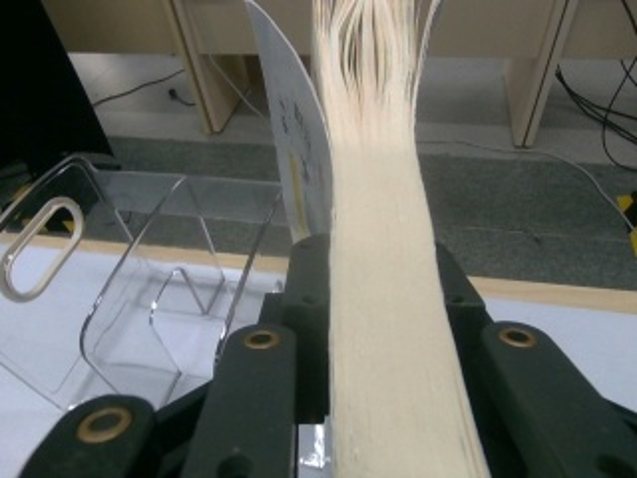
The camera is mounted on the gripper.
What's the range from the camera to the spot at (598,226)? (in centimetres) 128 cm.
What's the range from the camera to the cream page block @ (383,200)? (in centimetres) 9 cm.
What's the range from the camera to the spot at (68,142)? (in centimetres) 147 cm.
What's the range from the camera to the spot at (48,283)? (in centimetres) 30 cm.
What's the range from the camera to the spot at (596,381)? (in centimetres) 31 cm.
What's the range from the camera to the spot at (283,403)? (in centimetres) 6 cm.
